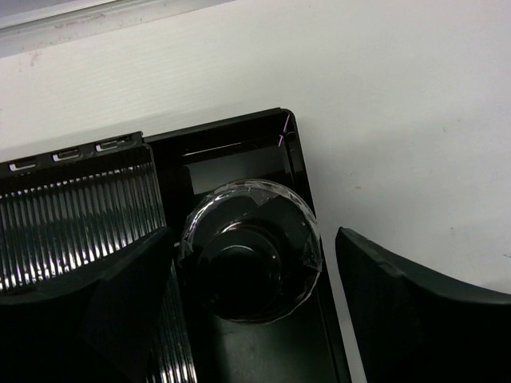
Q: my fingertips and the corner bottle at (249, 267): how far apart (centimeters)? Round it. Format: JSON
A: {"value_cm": 5}
